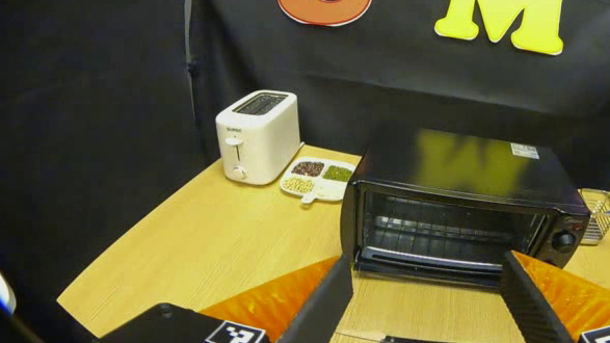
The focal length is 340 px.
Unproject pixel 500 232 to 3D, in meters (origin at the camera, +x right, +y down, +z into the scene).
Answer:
(0.299, 0.122, 0.458)

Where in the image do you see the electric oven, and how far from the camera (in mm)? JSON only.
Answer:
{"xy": [466, 203], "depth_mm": 353}

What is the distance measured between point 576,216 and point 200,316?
408 millimetres

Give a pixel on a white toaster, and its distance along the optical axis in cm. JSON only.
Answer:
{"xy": [257, 136], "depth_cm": 61.8}

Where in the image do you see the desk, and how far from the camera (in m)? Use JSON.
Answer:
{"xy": [190, 247], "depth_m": 0.524}

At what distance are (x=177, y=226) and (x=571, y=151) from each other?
93.7 centimetres

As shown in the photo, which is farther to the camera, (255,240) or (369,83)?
(369,83)

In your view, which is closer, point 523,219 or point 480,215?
point 523,219

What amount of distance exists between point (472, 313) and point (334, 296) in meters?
0.37

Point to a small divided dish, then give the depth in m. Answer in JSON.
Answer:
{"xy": [317, 178], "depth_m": 0.682}

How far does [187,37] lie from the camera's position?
32.30 inches

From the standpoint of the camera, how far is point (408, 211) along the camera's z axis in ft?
1.67

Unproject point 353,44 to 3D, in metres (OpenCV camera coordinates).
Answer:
(0.107, -0.357, 0.767)

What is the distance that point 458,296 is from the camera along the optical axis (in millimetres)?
416

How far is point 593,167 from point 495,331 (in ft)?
2.17

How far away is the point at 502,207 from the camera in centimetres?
33.8

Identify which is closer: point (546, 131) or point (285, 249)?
point (285, 249)

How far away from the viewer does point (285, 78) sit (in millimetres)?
860

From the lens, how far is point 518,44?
0.62m

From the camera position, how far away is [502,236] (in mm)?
454

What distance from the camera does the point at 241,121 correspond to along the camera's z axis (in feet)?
2.01
